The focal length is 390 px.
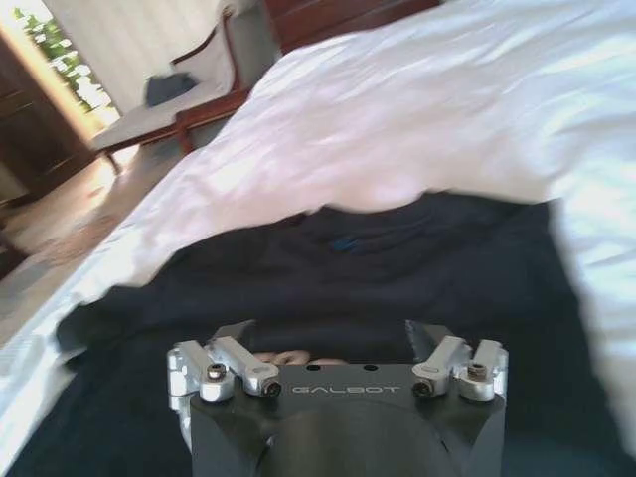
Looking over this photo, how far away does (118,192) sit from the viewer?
321.4 centimetres

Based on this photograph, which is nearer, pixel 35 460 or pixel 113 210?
pixel 35 460

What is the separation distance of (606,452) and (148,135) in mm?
3574

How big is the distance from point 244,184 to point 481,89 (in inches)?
15.69

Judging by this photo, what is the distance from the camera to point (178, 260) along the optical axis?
0.496 meters

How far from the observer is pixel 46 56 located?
165.96 inches

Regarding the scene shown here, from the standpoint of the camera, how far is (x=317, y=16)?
8.559 ft

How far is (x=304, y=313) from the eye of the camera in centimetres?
37.2

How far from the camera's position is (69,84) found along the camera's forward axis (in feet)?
14.534

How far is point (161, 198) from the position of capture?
79.1 cm

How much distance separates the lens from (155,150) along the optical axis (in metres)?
3.803

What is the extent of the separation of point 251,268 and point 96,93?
504.3 cm

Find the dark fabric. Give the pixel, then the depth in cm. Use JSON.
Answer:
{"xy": [328, 332], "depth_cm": 34.9}

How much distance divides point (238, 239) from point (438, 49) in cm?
61.7

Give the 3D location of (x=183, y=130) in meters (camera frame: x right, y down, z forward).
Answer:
(-0.556, -0.475, 1.655)

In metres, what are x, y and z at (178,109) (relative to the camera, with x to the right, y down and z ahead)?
(-1.052, -1.027, 3.012)

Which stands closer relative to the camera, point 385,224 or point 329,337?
point 329,337

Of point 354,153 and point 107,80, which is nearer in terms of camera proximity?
point 354,153
